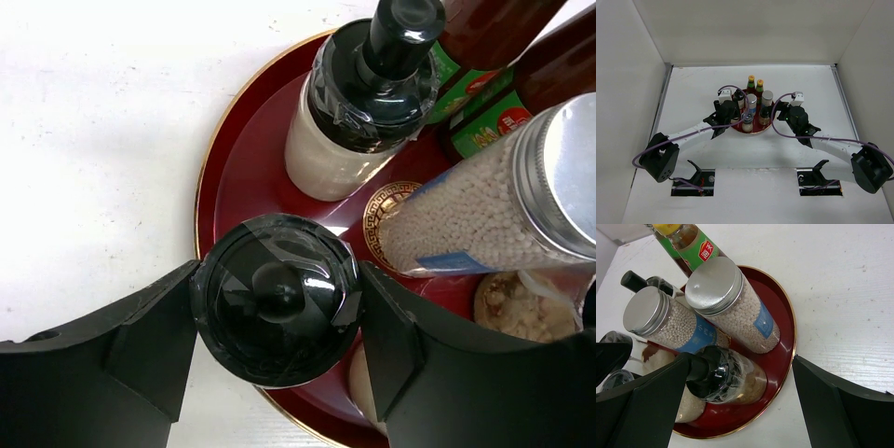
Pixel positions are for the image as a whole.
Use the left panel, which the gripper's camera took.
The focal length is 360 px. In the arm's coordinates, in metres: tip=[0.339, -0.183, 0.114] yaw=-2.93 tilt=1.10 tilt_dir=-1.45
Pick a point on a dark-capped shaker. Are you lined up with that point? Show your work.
Dark-capped shaker: at (277, 297)
Going straight down, the gripper lands at: (279, 269)
Gap right in the picture ≈ -0.006 m
Gap up in the picture ≈ -0.012 m
Picture right, in the arm's axes = (cos(yaw), sin(yaw)) = (cos(-2.93), sin(-2.93)) = (-0.978, -0.210)
Picture up, in the arm's axes = (-sin(yaw), cos(yaw)) = (0.210, -0.978)
Move = gap right × picture right + gap up × picture up = -0.006 × (-0.978, -0.210) + (-0.012) × (0.210, -0.978) = (0.003, 0.013) m
New position = tip + move = (0.339, -0.183) + (0.003, 0.013) = (0.342, -0.170) m
Distance to move = √(0.003² + 0.013²) = 0.013 m
Lined up (within 0.02 m)? 0.013 < 0.02, so yes
